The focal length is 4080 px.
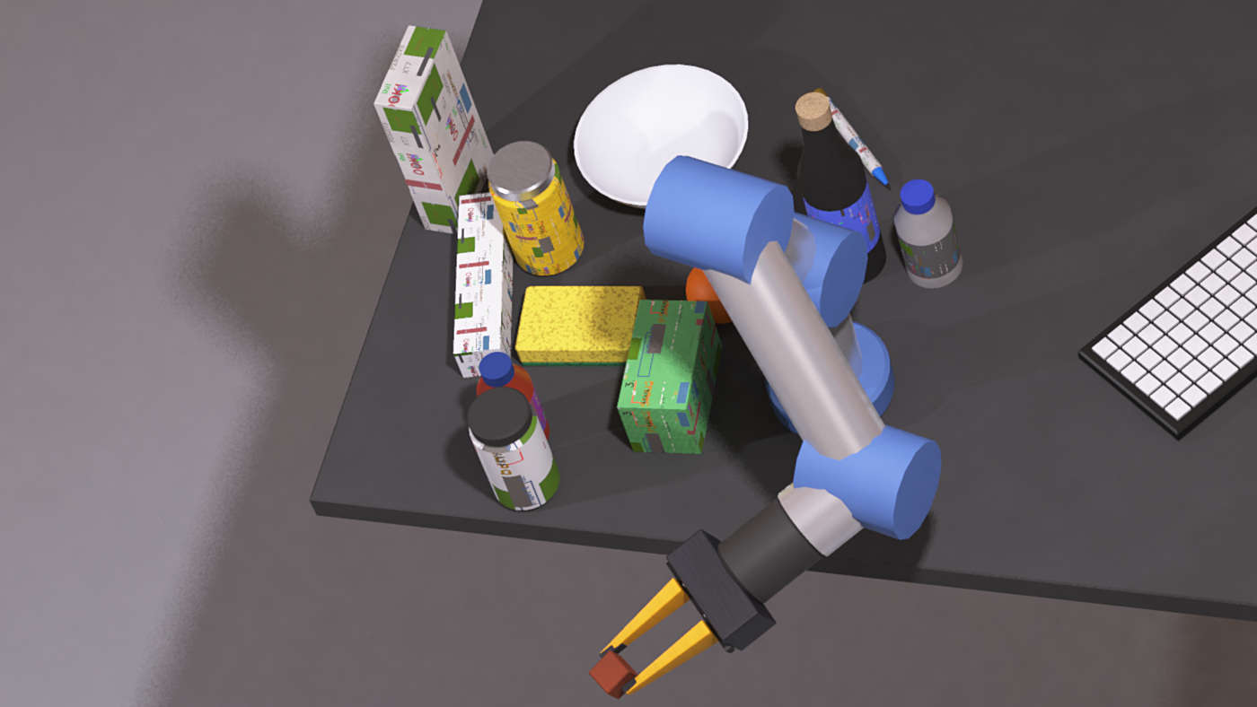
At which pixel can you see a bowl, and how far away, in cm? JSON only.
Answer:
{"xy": [657, 128], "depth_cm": 390.8}

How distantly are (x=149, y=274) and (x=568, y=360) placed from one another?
60.31 inches

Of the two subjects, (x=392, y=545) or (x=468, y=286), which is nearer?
(x=468, y=286)

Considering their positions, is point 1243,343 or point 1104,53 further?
point 1104,53

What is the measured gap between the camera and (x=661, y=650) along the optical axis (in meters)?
4.706

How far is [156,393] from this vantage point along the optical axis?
507.6cm

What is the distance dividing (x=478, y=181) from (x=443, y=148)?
0.325 feet

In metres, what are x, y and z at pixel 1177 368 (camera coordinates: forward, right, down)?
(3.616, 0.486, 0.013)

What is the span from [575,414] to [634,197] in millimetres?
241

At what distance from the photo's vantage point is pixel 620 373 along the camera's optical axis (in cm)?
375.7

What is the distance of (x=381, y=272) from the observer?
5.113 metres

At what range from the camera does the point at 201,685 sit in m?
4.811

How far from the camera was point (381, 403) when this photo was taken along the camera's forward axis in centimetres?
379.4

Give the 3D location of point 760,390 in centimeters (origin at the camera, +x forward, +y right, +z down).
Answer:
(371.3, 12.0, 3.4)

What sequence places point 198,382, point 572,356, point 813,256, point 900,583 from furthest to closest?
1. point 198,382
2. point 900,583
3. point 572,356
4. point 813,256

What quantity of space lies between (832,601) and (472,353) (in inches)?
41.40

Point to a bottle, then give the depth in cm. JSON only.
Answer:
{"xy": [836, 179], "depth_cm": 364.0}

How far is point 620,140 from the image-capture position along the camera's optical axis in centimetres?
390.1

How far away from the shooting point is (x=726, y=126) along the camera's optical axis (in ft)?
12.711
